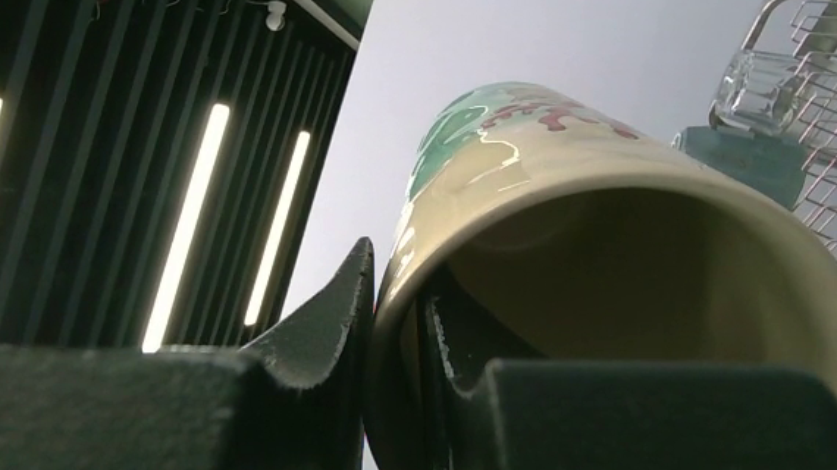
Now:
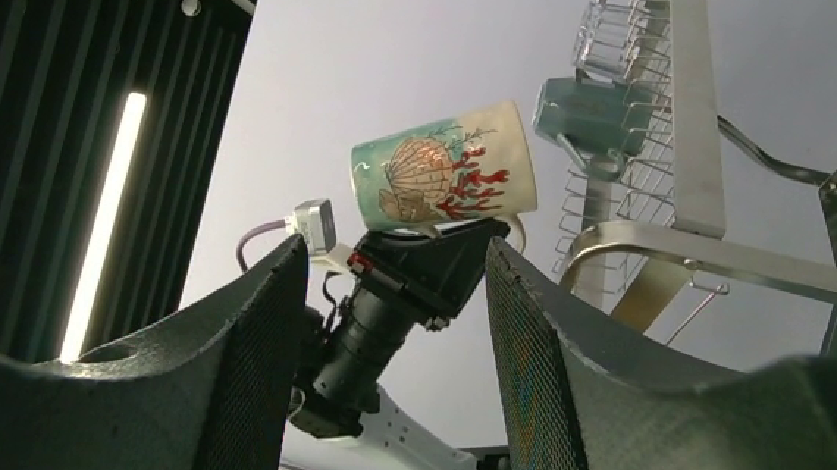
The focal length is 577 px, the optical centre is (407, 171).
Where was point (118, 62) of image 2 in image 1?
[206, 75]
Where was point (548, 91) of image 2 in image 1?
[689, 141]
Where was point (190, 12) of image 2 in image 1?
[274, 27]
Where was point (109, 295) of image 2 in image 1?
[186, 299]
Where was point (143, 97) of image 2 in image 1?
[226, 109]
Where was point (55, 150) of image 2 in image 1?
[146, 159]
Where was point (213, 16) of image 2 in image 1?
[294, 30]
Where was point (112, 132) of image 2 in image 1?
[197, 142]
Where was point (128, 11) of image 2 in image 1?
[217, 25]
